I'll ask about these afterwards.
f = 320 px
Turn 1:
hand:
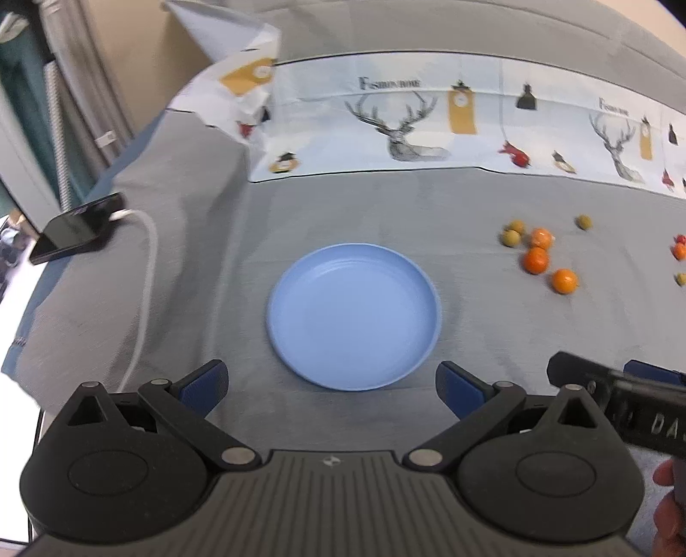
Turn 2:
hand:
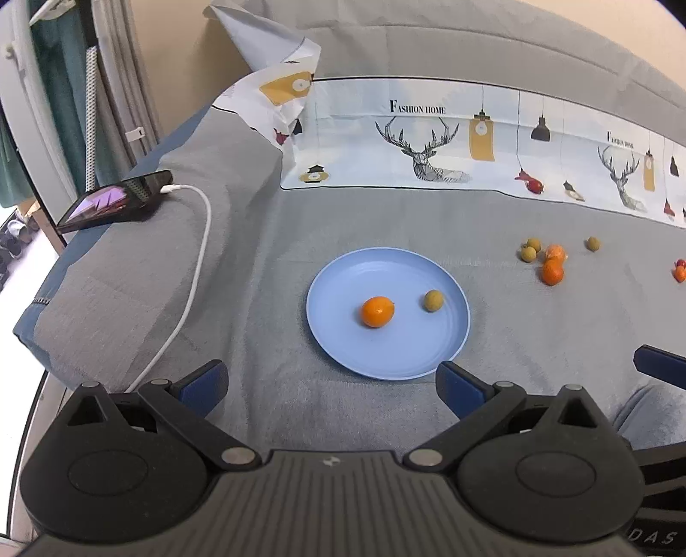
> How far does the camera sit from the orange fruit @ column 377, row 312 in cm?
Roughly 35.1 cm
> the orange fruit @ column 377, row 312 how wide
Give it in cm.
Roughly 4.0 cm
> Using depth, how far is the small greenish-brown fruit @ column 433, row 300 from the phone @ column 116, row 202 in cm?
Roughly 37.7 cm
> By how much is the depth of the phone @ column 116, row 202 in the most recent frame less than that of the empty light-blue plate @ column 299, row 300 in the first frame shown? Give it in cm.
10.6 cm
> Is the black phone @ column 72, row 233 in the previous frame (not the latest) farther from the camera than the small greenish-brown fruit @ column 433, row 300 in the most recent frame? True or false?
False
